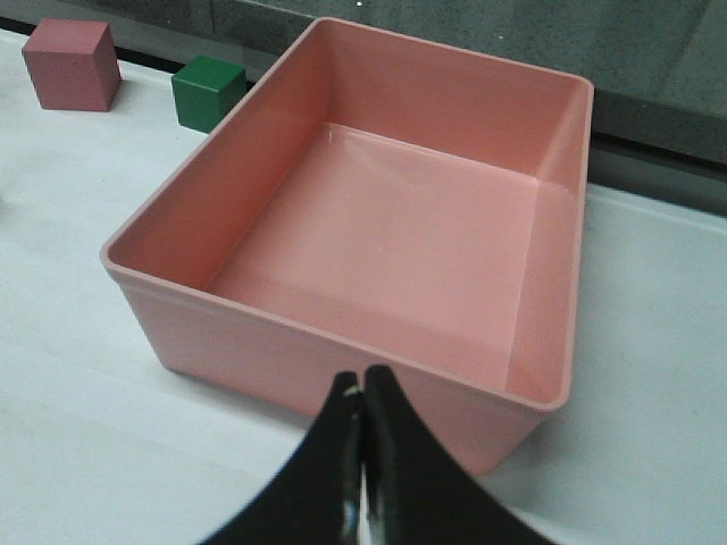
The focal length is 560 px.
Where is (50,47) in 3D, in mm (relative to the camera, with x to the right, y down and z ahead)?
(-269, -185, 491)

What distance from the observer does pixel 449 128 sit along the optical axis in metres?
0.519

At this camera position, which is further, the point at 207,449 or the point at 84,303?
the point at 84,303

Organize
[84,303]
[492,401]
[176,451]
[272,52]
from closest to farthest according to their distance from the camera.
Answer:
[492,401] → [176,451] → [84,303] → [272,52]

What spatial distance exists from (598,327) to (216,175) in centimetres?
29.5

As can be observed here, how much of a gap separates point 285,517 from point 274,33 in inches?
20.41

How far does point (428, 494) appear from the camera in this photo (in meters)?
0.070

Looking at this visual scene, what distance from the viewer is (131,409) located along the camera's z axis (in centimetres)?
33.6

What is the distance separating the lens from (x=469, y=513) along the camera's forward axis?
66 millimetres

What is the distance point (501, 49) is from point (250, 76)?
24.7 cm

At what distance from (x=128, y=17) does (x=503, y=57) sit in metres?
0.371

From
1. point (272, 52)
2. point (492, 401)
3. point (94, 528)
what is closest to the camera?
point (492, 401)

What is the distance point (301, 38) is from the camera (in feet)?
1.496

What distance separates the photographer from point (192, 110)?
1.687ft

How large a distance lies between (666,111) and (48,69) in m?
0.531

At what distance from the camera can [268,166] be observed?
17.74 inches

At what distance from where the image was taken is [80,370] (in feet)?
1.148

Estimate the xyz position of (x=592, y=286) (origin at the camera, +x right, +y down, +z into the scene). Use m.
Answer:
(0.184, 0.022, 0.445)

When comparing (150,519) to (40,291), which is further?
(40,291)

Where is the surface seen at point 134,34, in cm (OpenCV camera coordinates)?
(-23.1, -23.1, 57.9)

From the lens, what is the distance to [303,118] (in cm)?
49.7

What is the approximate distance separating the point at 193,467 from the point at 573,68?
0.440m
